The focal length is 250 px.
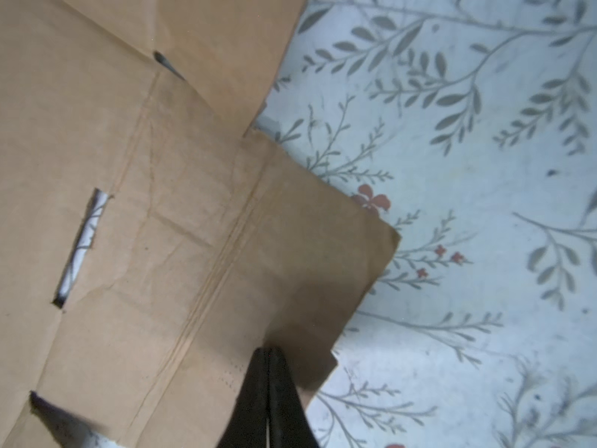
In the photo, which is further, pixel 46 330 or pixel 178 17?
pixel 46 330

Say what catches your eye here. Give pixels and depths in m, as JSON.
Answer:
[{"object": "narrow slit", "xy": [78, 248], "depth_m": 0.096}]

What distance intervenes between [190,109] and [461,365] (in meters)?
0.142

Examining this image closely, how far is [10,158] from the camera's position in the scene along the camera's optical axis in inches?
3.43

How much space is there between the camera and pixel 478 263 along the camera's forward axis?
0.339 feet

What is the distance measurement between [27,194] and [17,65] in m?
0.046

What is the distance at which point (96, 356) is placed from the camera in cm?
10.5

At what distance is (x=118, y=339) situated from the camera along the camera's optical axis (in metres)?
0.104

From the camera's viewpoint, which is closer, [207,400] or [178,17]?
[178,17]

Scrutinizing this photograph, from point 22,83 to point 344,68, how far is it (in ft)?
0.397

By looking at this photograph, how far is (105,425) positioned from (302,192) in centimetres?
14.1

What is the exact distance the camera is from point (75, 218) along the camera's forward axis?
0.305 feet

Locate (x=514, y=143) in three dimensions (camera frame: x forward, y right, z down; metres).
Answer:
(0.096, 0.073, -0.026)

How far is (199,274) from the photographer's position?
0.100 m

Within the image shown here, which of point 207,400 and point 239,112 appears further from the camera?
point 207,400

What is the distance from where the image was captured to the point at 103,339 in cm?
10.4

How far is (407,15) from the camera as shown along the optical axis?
0.087m

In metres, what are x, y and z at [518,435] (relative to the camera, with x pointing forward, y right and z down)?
(0.117, 0.089, 0.081)
